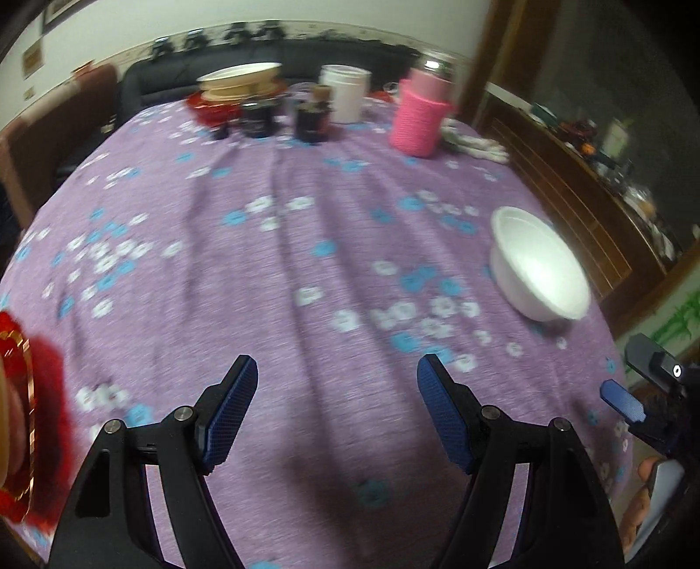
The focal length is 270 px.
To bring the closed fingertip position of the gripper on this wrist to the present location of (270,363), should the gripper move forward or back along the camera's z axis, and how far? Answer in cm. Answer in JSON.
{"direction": "forward", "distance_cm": 4.4}

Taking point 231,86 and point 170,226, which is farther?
point 231,86

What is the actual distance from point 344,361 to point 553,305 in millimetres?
182

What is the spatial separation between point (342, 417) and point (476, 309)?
6.13 inches

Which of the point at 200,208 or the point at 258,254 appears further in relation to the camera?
the point at 200,208

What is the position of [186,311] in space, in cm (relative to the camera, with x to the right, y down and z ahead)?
(-11.6, 1.9, 18.6)

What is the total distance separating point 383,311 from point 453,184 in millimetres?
251

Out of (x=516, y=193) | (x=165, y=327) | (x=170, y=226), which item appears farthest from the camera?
(x=516, y=193)

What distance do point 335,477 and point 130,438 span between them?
4.84 inches

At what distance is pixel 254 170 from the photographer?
0.296 meters

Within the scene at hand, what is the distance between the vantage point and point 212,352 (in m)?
0.173

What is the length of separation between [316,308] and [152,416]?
0.483 feet

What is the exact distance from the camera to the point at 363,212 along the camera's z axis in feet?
0.912

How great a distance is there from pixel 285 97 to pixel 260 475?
0.476 meters

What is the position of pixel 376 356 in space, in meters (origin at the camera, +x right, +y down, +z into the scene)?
(0.028, 0.049, 0.187)

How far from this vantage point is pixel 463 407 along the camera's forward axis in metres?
0.073

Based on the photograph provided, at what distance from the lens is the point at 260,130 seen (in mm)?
350

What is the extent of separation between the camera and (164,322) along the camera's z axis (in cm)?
17.8

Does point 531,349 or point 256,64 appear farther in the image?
point 256,64

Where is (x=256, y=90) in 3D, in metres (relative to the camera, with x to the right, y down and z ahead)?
(-0.139, -0.340, 0.362)

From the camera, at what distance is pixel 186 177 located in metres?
0.283

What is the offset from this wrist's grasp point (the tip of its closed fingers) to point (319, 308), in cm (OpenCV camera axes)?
(-1.3, -1.9, 7.4)

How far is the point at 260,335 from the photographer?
0.186 m

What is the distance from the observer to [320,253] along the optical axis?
0.771 ft

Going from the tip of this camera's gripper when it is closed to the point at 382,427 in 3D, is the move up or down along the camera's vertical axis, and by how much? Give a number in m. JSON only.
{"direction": "down", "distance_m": 0.057}

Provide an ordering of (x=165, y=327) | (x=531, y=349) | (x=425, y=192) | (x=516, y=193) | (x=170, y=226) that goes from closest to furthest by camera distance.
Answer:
(x=165, y=327), (x=531, y=349), (x=170, y=226), (x=425, y=192), (x=516, y=193)

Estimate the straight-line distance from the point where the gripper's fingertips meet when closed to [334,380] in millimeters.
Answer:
52
